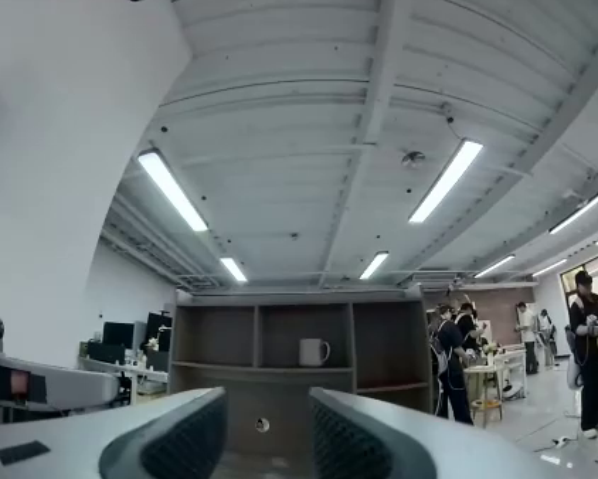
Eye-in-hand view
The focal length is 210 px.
> How much farther from the viewer is the point at (431, 248) than the point at (311, 176)?
~151 centimetres
